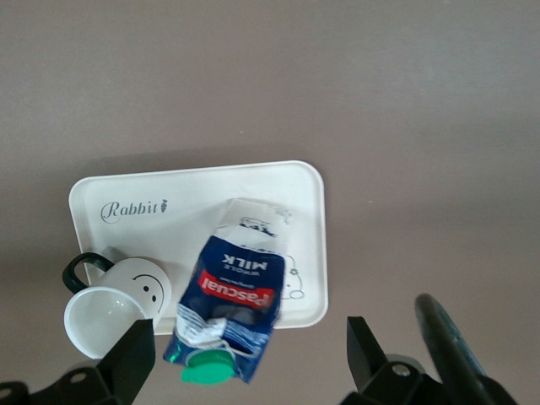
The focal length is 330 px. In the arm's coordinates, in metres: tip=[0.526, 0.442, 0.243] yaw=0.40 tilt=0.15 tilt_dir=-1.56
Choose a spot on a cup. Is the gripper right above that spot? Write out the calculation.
Cup: pixel (132, 291)
Going straight down, the gripper lands at: (272, 203)
Offset right in the image ≈ -0.147 m
Offset up in the image ≈ -0.079 m
Image right, in the arm's axes = (cos(yaw), sin(yaw)) = (cos(0.40), sin(0.40)) = (0.921, 0.389)
Image up, in the arm's axes = (-sin(yaw), cos(yaw)) = (-0.389, 0.921)
Move = offset right × image right + offset up × image up = -0.147 × (0.921, 0.389) + (-0.079) × (-0.389, 0.921) = (-0.105, -0.130) m
Target = tip + move = (0.526, 0.442) + (-0.105, -0.130) = (0.421, 0.312) m
Length of the move = √((-0.105)² + (-0.130)²) = 0.167 m
Lined up (within 0.02 m)? 0.167 ≥ 0.02, so no
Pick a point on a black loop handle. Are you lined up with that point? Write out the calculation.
Black loop handle: pixel (72, 282)
Going straight down, the gripper lands at: (272, 203)
Offset right in the image ≈ -0.213 m
Offset up in the image ≈ -0.070 m
Image right, in the arm's axes = (cos(yaw), sin(yaw)) = (cos(0.40), sin(0.40)) = (0.921, 0.389)
Image up, in the arm's axes = (-sin(yaw), cos(yaw)) = (-0.389, 0.921)
Move = offset right × image right + offset up × image up = -0.213 × (0.921, 0.389) + (-0.070) × (-0.389, 0.921) = (-0.169, -0.147) m
Target = tip + move = (0.526, 0.442) + (-0.169, -0.147) = (0.357, 0.295) m
Length of the move = √((-0.169)² + (-0.147)²) = 0.224 m
Lined up (within 0.02 m)? 0.224 ≥ 0.02, so no
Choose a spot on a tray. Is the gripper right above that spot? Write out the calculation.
Tray: pixel (158, 217)
Going straight down, the gripper lands at: (272, 203)
Offset right in the image ≈ -0.141 m
Offset up in the image ≈ -0.018 m
Image right, in the arm's axes = (cos(yaw), sin(yaw)) = (cos(0.40), sin(0.40)) = (0.921, 0.389)
Image up, in the arm's axes = (-sin(yaw), cos(yaw)) = (-0.389, 0.921)
Move = offset right × image right + offset up × image up = -0.141 × (0.921, 0.389) + (-0.018) × (-0.389, 0.921) = (-0.123, -0.071) m
Target = tip + move = (0.526, 0.442) + (-0.123, -0.071) = (0.403, 0.371) m
Length of the move = √((-0.123)² + (-0.071)²) = 0.142 m
Lined up (within 0.02 m)? 0.142 ≥ 0.02, so no
